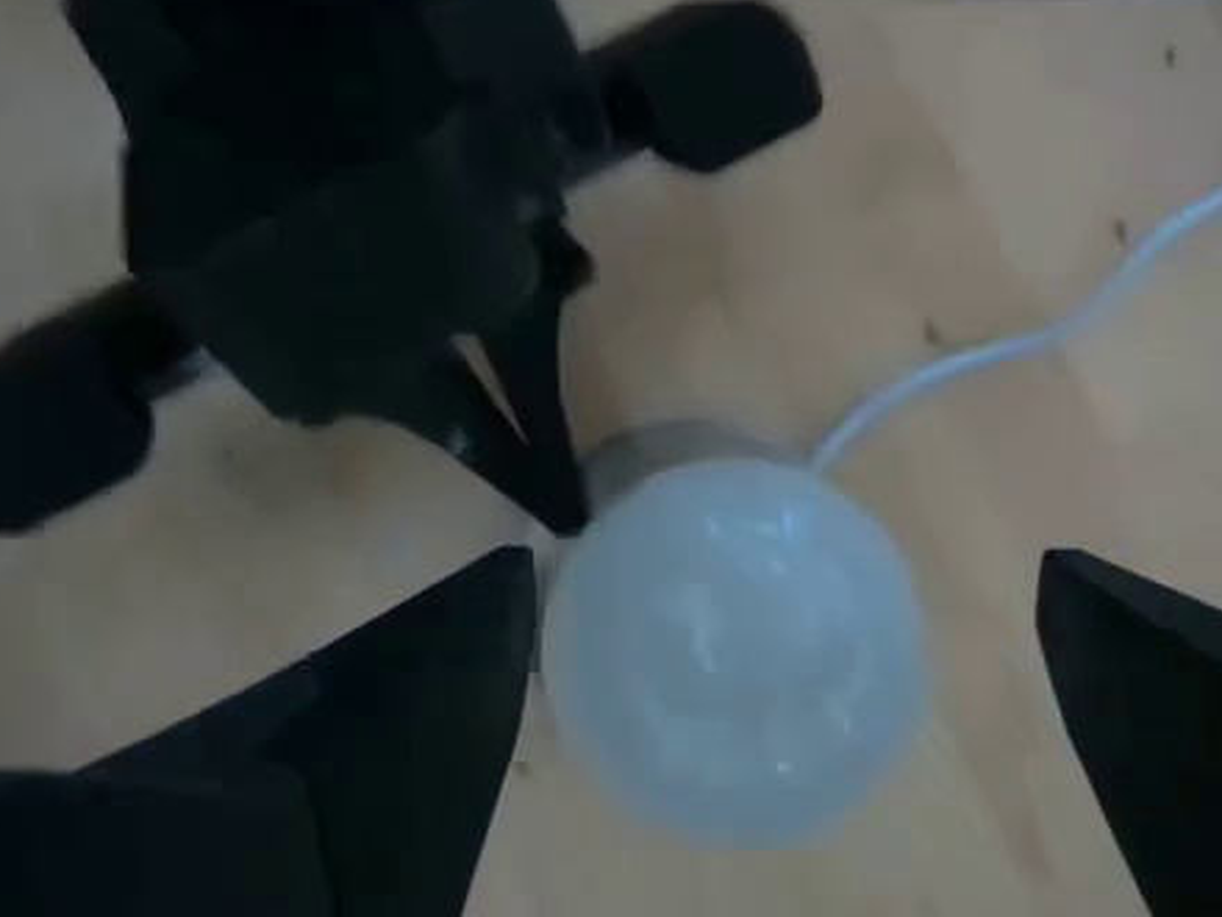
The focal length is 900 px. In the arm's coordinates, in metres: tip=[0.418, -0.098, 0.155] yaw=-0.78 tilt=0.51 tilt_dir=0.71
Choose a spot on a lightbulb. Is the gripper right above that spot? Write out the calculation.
Lightbulb: pixel (734, 676)
Where the gripper would land: (760, 567)
Offset right in the picture ≈ -0.004 m
Offset up in the picture ≈ -0.016 m
Picture right, in the arm's axes = (cos(yaw), sin(yaw)) = (cos(-0.78), sin(-0.78)) = (0.711, -0.703)
Picture up, in the arm's axes = (-sin(yaw), cos(yaw)) = (0.703, 0.711)
Move = offset right * picture right + offset up * picture up = -0.004 * (0.711, -0.703) + (-0.016) * (0.703, 0.711) = (-0.014, -0.009) m
Goal = tip + move = (0.418, -0.098) + (-0.014, -0.009) = (0.404, -0.107) m
Distance to move = sqrt((-0.014)^2 + (-0.009)^2) = 0.017 m
Lined up (within 0.02 m)? 0.017 < 0.02, so yes
